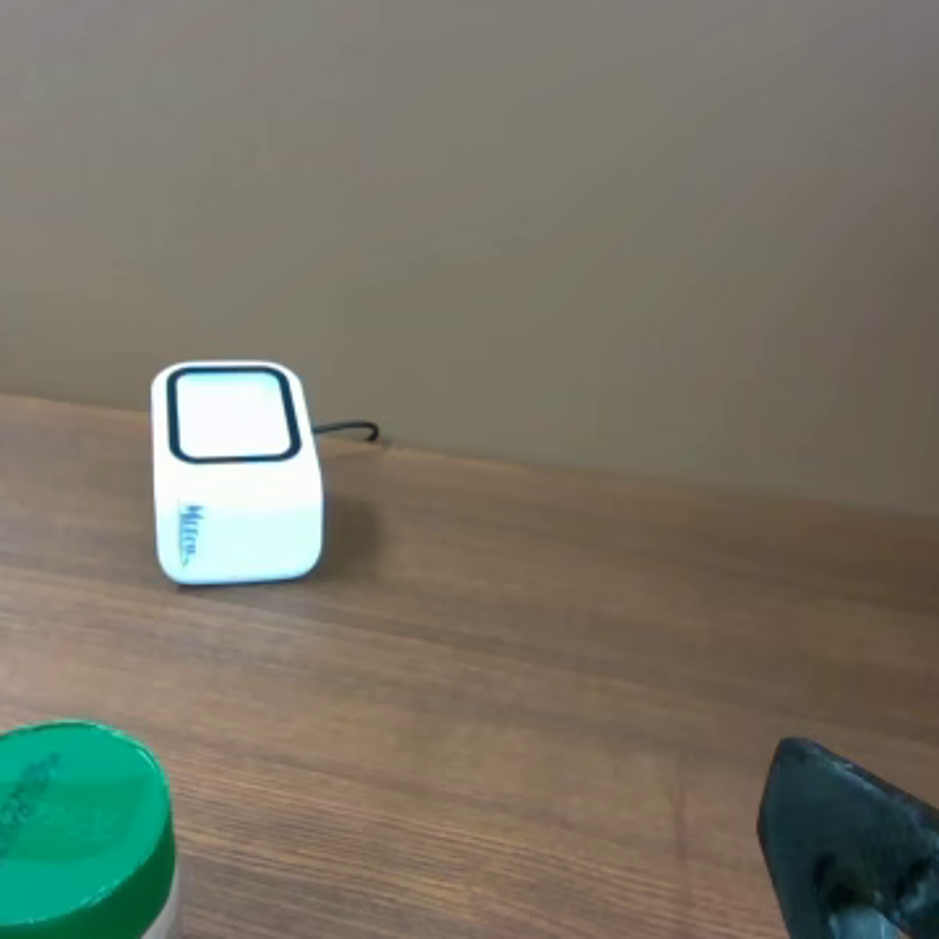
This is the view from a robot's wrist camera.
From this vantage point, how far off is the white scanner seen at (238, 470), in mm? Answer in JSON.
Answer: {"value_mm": 449}
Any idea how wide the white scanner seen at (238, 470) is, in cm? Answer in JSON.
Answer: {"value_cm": 8.7}
